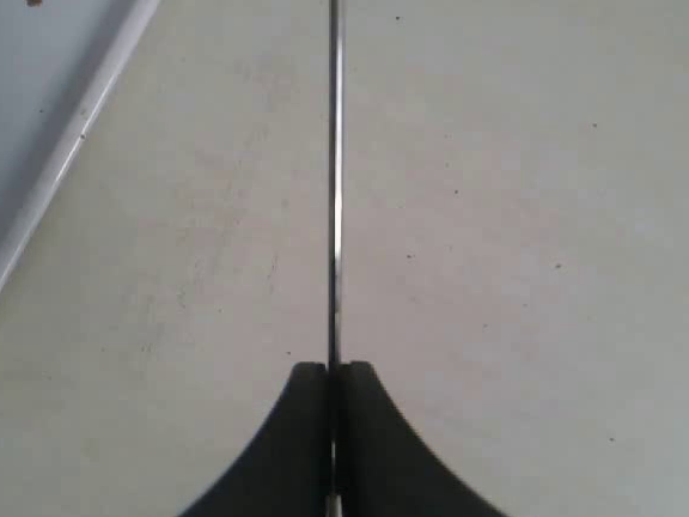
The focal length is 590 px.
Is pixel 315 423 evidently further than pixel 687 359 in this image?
No

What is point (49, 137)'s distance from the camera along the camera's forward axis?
0.672 feet

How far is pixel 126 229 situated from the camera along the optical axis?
0.204 m

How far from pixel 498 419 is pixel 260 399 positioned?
0.079 metres

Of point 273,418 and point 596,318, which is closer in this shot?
point 273,418

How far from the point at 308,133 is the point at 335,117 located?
0.011 meters

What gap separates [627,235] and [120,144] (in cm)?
17.7

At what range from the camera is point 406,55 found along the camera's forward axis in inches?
8.17

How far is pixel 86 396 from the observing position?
20.0 centimetres

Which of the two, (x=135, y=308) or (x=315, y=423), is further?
(x=135, y=308)

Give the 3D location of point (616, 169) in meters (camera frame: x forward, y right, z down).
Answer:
(0.204, 0.092, -0.030)

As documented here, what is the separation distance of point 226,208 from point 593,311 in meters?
0.129

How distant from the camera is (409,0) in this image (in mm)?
209

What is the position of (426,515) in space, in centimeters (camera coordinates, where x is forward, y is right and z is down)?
(6.9, 0.9, 2.9)

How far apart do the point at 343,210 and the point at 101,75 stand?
95 mm

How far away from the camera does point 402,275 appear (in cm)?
20.2

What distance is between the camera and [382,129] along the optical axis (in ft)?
0.675

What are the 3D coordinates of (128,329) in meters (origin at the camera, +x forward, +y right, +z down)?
(0.202, -0.074, 0.024)

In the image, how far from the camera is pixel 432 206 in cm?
20.4

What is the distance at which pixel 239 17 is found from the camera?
209 millimetres

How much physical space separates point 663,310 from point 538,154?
0.065 metres
